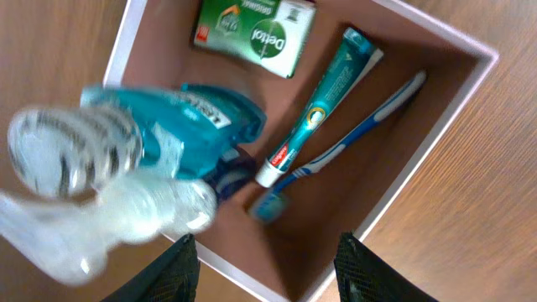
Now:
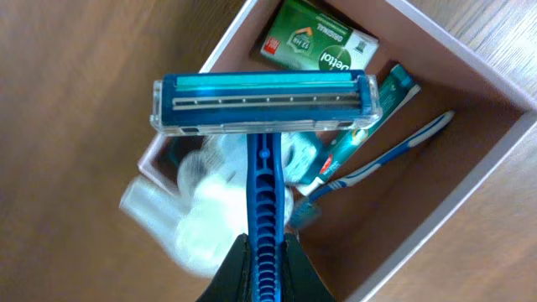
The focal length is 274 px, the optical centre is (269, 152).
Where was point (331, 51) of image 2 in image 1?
[261, 27]
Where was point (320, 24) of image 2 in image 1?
[245, 0]
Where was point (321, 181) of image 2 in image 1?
[280, 171]
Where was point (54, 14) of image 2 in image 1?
[26, 40]
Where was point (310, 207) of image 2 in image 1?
[274, 198]
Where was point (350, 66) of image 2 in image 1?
[285, 40]
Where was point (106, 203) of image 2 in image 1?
hidden
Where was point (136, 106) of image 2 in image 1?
hidden
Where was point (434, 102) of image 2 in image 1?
[401, 65]
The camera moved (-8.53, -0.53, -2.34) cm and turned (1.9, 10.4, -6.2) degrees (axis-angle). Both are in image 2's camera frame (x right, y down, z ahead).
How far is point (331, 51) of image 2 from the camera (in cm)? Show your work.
In image 1: (261, 27)
Lens distortion: small
Corrected for the turn = (261, 27) rotated by (-1.9, -10.4, 6.2) degrees = (224, 33)
Shift in x = 224 − 331 = -107 px
Pixels from centre = 224 − 269 = -45 px
Depth = (focal length × move right − pixels from centre × move ahead) ÷ shift = (274 × (-8.53) − (-45) × (-2.34)) ÷ (-107) = (-2337.22 − 105.3) ÷ (-107) = -2442.52 ÷ (-107) = 22.8 cm
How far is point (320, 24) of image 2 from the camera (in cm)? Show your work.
In image 1: (245, 0)
Lens distortion: small
Corrected for the turn = (245, 0) rotated by (-1.9, -10.4, 6.2) degrees = (211, 3)
Shift in x = 211 − 320 = -109 px
Pixels from centre = 211 − 269 = -58 px
Depth = (focal length × move right − pixels from centre × move ahead) ÷ shift = (274 × (-8.53) − (-58) × (-2.34)) ÷ (-109) = (-2337.22 − 135.72) ÷ (-109) = -2472.94 ÷ (-109) = 22.7 cm
